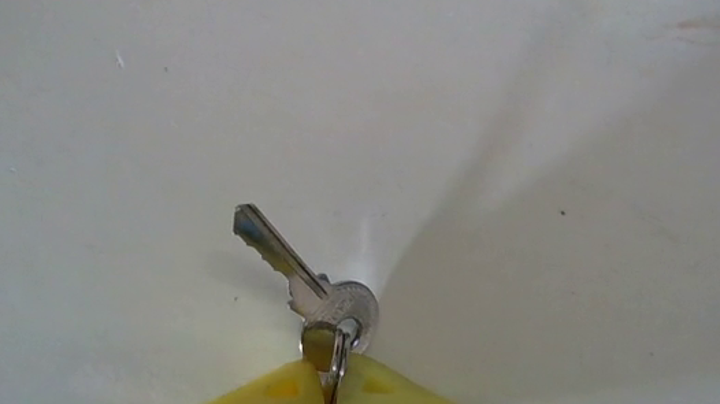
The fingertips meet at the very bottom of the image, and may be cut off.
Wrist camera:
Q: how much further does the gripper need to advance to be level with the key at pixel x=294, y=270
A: approximately 0.9 cm
